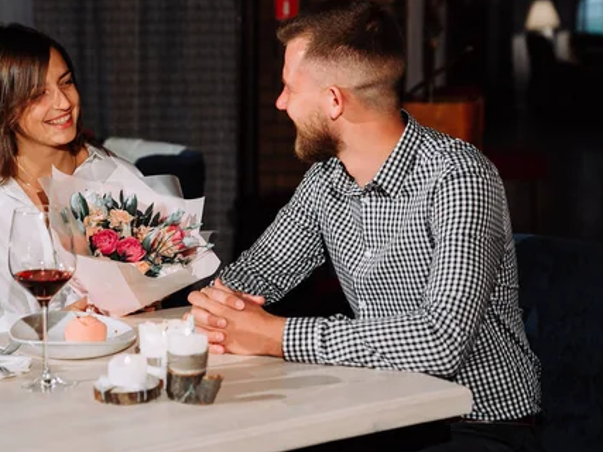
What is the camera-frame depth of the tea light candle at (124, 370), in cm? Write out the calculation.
Opposite edges: (106, 372), (148, 372)
Real size parallel to the image plane ≈ 6.4 cm
Size in the image = 148 − 106 = 42 px
Focal length ≈ 1180 px
Distance = focal length × real size / size in the image = 1180 × 6.4 / 42 = 179.8 cm
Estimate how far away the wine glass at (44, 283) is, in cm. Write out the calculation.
Opposite edges: (41, 211), (41, 390)
Real size parallel to the image plane ≈ 28.9 cm
Size in the image = 390 − 211 = 179 px
Distance = focal length × real size / size in the image = 1180 × 28.9 / 179 = 190.5 cm
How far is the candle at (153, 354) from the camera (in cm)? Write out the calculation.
Opposite edges: (152, 322), (152, 374)
Real size parallel to the image plane ≈ 8.4 cm
Size in the image = 374 − 322 = 52 px
Distance = focal length × real size / size in the image = 1180 × 8.4 / 52 = 190.6 cm
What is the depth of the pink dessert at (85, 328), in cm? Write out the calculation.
Opposite edges: (63, 329), (107, 329)
Real size parallel to the image plane ≈ 7.8 cm
Size in the image = 107 − 63 = 44 px
Distance = focal length × real size / size in the image = 1180 × 7.8 / 44 = 209.2 cm
